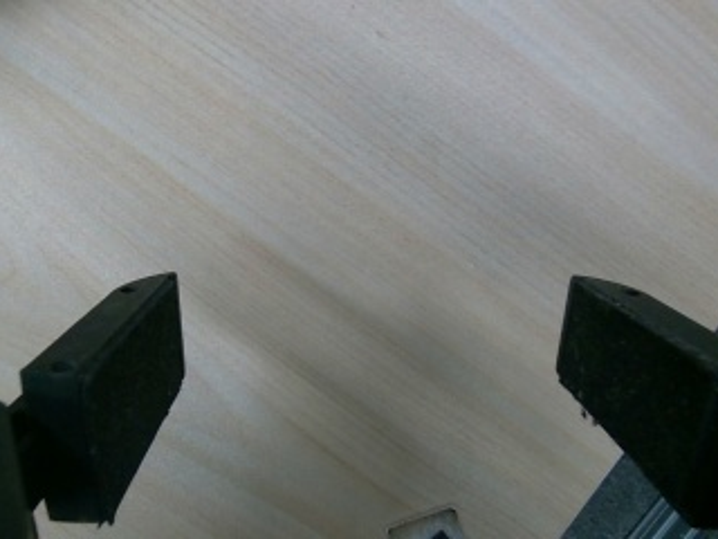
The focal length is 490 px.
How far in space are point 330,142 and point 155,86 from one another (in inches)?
1.93

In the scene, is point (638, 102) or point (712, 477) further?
point (638, 102)

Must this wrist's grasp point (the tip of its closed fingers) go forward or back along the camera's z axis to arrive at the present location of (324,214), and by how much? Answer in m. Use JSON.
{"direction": "forward", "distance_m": 0.019}

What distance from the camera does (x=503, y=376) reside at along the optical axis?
0.459 ft

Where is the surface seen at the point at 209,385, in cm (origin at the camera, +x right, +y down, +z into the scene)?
(-4.2, 3.2, 13.3)

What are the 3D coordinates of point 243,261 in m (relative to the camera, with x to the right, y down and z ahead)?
(-0.032, -0.002, 0.131)

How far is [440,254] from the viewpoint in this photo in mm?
136

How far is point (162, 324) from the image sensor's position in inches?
3.41

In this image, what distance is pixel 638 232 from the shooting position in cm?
14.0

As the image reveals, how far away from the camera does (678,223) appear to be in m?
0.140

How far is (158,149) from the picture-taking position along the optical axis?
0.418ft

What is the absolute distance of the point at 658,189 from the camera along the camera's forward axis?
0.139 meters

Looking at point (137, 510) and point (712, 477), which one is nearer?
point (712, 477)

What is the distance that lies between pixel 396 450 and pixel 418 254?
56 millimetres

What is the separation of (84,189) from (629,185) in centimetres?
14.9

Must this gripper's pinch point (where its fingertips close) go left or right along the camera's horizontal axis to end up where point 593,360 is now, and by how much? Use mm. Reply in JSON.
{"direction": "right", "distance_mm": 41}

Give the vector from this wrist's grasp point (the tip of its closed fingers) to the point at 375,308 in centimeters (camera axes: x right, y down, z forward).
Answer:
(0.3, 0.2, 2.3)

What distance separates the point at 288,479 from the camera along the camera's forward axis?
5.41 inches

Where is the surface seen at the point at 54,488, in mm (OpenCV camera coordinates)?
(-42, 30, 64)

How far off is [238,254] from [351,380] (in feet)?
0.153

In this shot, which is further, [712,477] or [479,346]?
[479,346]

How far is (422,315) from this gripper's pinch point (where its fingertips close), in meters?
0.029

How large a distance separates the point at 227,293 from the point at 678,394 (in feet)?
0.333

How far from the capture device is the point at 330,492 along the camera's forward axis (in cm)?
13.9

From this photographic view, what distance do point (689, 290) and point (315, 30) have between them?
126 millimetres
